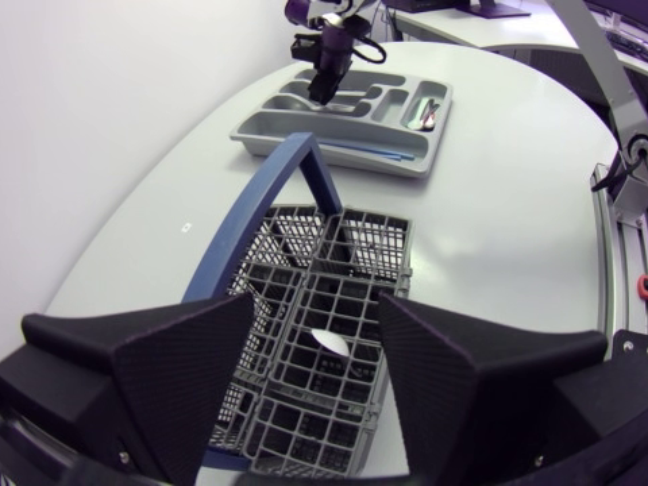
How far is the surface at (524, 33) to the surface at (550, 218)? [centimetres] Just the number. 94.3
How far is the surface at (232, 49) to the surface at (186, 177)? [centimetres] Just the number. 46.2
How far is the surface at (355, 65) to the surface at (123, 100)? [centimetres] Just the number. 60.0
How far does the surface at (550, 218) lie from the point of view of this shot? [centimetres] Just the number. 33.6
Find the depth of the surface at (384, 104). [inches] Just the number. 20.1
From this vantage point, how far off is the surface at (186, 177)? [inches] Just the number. 22.6
